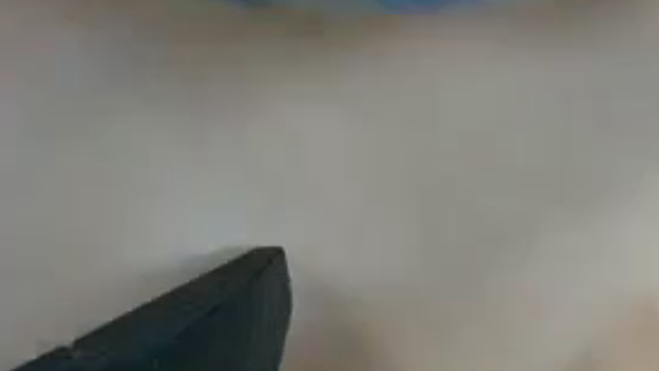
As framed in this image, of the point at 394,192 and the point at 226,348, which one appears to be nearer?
the point at 226,348

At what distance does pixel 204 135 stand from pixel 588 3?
74mm

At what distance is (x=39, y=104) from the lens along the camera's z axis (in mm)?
109

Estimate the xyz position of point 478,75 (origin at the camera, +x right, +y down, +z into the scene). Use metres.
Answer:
(0.025, -0.019, 0.130)

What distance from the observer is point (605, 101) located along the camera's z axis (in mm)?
138

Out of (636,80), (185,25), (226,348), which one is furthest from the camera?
(636,80)

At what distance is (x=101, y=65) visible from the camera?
0.367 ft

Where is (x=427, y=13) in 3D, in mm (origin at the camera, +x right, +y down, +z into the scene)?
(16, -29, 128)

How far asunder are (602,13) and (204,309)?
94 mm

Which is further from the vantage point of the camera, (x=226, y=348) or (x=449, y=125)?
(x=449, y=125)

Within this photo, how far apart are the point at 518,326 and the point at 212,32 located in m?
0.068

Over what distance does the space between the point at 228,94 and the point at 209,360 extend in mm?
43

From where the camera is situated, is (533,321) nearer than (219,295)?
No

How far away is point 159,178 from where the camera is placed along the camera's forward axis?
0.372ft

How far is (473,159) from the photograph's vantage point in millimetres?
129

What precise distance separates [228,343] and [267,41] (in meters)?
0.048

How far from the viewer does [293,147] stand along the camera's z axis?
4.70 inches

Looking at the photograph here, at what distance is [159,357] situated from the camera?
0.258ft

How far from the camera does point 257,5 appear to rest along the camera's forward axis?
119 millimetres

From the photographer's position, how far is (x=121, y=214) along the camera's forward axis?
112 mm

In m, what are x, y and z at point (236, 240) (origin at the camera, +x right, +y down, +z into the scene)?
(-0.013, 0.008, 0.116)

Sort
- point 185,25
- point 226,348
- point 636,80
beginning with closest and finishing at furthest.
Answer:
point 226,348 < point 185,25 < point 636,80
